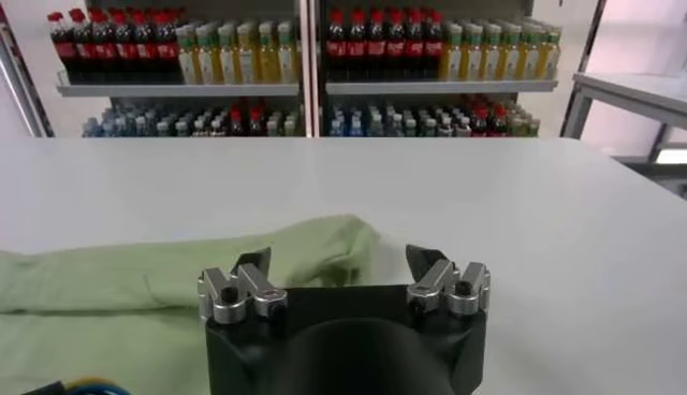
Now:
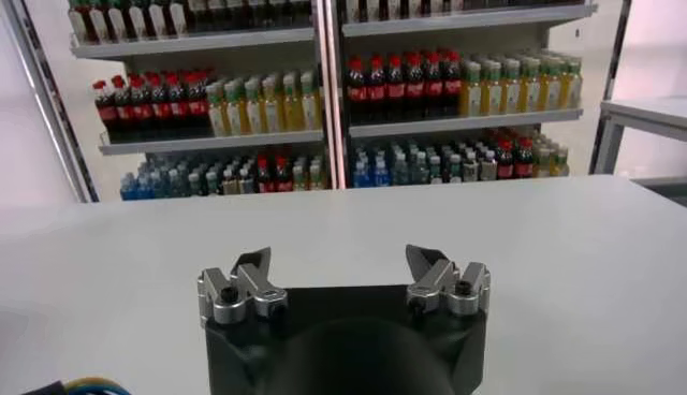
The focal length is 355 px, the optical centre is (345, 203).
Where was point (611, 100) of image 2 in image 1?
[584, 72]
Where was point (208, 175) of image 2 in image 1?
[178, 125]
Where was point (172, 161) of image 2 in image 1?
[139, 108]
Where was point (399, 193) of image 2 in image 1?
[368, 145]
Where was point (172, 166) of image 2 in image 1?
[139, 114]
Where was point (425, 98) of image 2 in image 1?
[405, 58]
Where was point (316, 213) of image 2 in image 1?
[283, 159]
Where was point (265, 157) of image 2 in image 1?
[239, 110]
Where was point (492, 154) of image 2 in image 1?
[467, 120]
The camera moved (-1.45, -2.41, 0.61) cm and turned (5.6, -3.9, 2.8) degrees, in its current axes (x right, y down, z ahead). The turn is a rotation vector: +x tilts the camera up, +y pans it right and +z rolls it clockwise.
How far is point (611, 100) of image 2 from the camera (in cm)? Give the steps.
Match in image 1: (584, 72)
Lens distortion: small
Without the rotation = (584, 72) rotated by (-5.6, 3.9, -2.8) degrees = (606, 93)
Disparity in y = 93 - 100 = -7 px, too small to triangulate
Estimated depth ~ 120.8 cm
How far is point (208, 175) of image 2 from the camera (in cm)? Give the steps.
Match in image 1: (178, 125)
Lens distortion: small
Without the rotation = (178, 125) rotated by (-5.6, 3.9, -2.8) degrees = (206, 170)
Disparity in y = 170 - 175 = -5 px, too small to triangulate
Estimated depth ~ 146.6 cm
